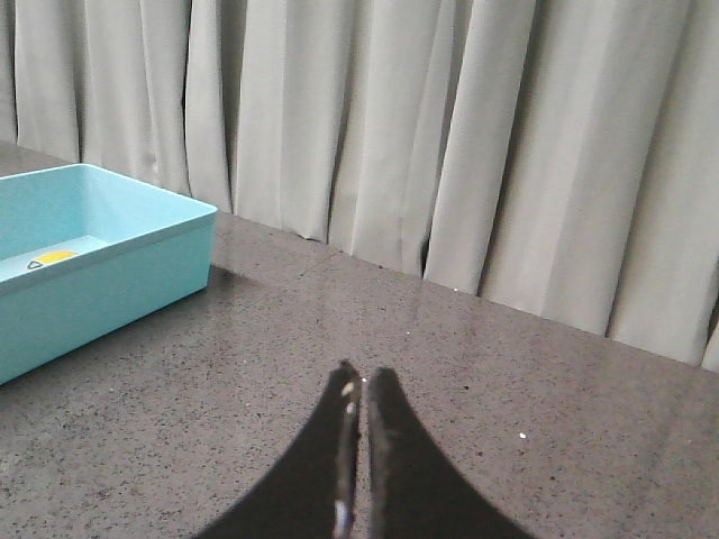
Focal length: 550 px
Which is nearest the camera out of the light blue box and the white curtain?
light blue box
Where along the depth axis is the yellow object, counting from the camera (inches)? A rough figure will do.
27
